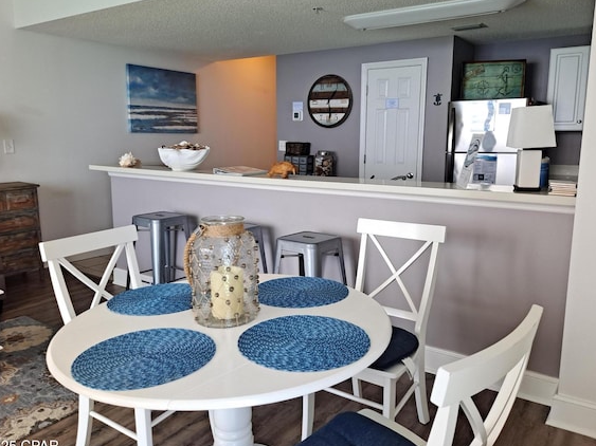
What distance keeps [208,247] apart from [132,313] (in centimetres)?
35

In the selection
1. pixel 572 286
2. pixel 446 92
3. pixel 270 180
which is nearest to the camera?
pixel 572 286

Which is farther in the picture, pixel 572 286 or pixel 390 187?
pixel 390 187

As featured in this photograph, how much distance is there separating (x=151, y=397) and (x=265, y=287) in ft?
2.54

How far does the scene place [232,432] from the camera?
58.3 inches

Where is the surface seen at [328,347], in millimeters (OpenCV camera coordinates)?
(83, 333, 1304)

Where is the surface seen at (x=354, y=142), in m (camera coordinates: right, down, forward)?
(0.64, -0.93, 5.53)

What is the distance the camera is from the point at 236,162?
21.5ft

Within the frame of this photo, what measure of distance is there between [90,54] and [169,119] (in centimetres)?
108

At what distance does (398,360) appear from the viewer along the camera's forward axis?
182 cm

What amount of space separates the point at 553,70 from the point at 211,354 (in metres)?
4.54

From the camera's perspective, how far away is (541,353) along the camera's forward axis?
7.66ft

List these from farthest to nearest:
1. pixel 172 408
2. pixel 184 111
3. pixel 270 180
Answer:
pixel 184 111 → pixel 270 180 → pixel 172 408

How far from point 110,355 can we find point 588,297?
1.86 metres

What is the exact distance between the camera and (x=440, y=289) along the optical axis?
2.60 meters

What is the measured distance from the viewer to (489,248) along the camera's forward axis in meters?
2.41

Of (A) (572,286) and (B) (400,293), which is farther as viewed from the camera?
(B) (400,293)

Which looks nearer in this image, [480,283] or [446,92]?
[480,283]

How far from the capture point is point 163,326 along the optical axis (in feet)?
4.81

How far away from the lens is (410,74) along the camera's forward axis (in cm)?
498

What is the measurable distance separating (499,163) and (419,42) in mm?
1475

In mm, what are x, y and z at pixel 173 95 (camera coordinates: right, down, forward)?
(-1445, -1478, 5641)

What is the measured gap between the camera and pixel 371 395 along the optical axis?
2.40 m
